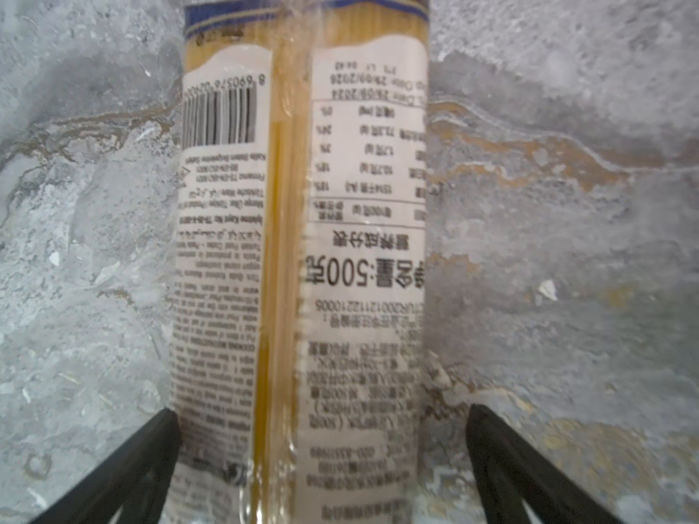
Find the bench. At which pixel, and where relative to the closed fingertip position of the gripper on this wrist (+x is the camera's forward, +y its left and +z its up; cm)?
(578, 272), offset (1.4, -8.8, 4.6)

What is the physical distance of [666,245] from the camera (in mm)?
107

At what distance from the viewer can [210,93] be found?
91mm

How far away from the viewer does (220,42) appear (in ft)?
0.297

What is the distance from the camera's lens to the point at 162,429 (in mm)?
79

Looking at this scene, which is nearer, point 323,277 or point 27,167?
point 323,277

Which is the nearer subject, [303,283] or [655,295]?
[303,283]

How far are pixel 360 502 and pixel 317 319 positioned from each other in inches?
1.97

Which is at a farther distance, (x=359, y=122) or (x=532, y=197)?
(x=532, y=197)

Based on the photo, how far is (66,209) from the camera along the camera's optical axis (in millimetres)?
116

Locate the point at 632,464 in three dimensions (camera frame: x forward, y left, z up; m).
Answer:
(0.107, -0.091, -0.062)

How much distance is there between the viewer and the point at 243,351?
85 mm

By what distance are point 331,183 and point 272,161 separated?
20mm

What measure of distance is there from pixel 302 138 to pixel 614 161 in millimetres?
105

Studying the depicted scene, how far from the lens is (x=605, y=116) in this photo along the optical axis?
10.8cm

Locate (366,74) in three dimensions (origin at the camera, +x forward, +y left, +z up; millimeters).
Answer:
(88, -5, 53)

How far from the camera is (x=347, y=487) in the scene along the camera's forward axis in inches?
3.32

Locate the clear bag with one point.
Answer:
(301, 227)

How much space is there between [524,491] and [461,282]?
0.056 meters
